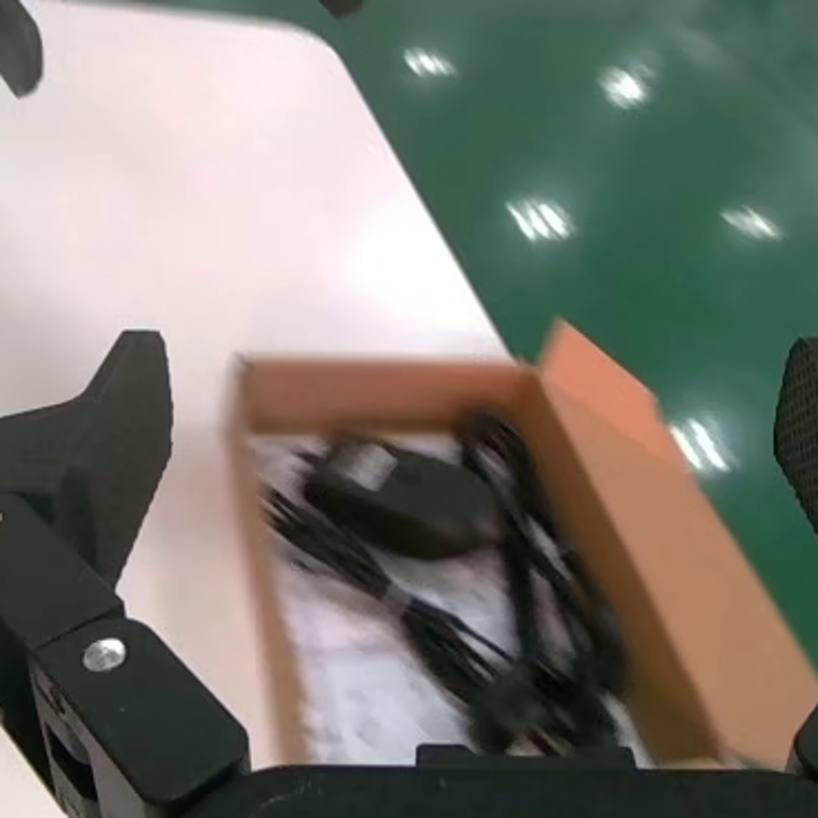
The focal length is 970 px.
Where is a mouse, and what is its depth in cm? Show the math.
Location: (394, 499)
Opposite edges: (306, 473), (500, 531)
Apparent size = √((500 - 306)² + (531 - 473)²) = 202 px
Actual size ≈ 10.3 cm
Depth = focal length · actual size / apparent size = 970 · 10.3 / 202 = 49.5 cm
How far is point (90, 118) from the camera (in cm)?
75.9
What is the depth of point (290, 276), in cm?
68.3
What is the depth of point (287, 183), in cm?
76.6
